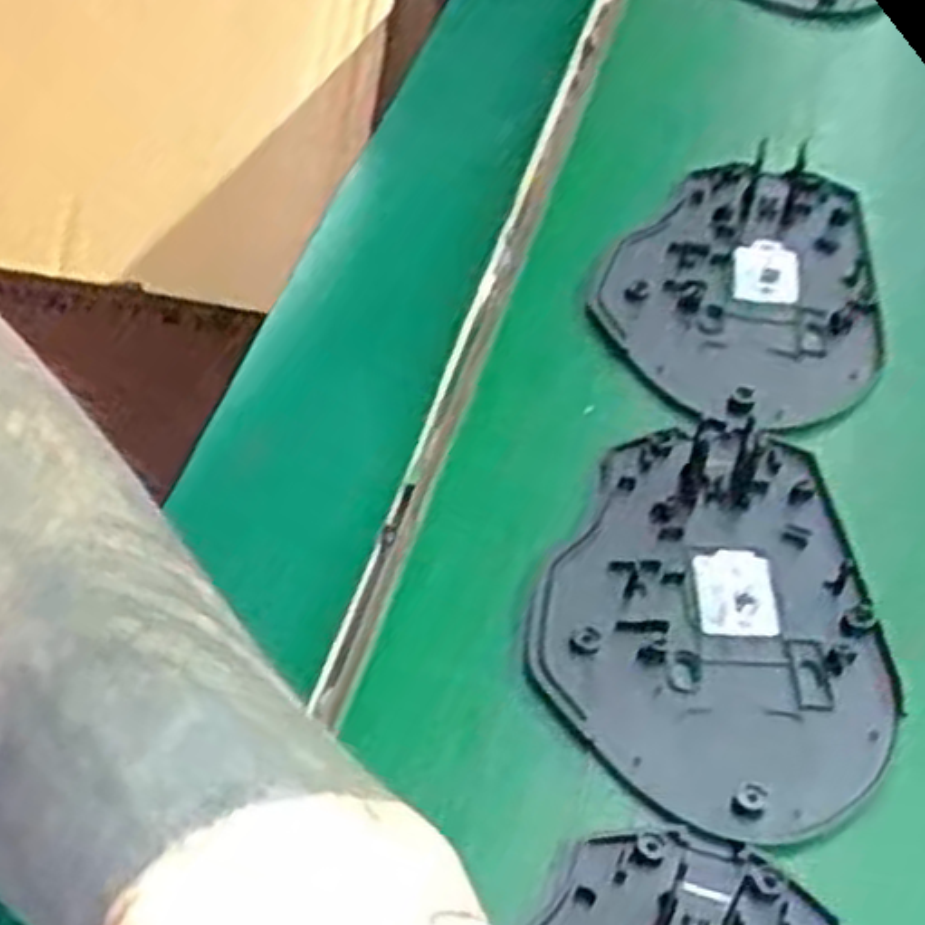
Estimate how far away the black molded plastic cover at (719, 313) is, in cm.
37.3
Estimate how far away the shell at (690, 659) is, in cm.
29.8
